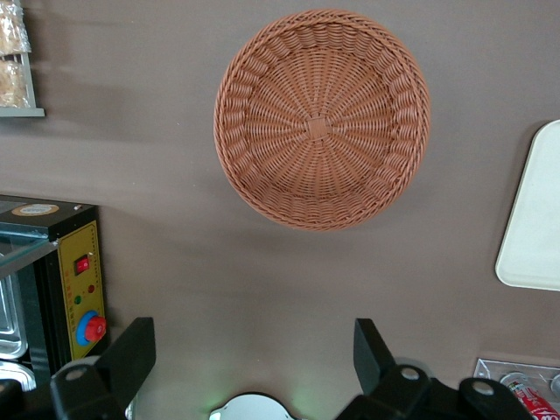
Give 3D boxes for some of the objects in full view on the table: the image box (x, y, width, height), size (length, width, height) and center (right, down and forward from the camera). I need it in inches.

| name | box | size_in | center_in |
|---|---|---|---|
| round wicker basket | [214, 10, 216, 220] | [11.1, 11.0, 2.4] | [2.2, -4.6, 19.1] |

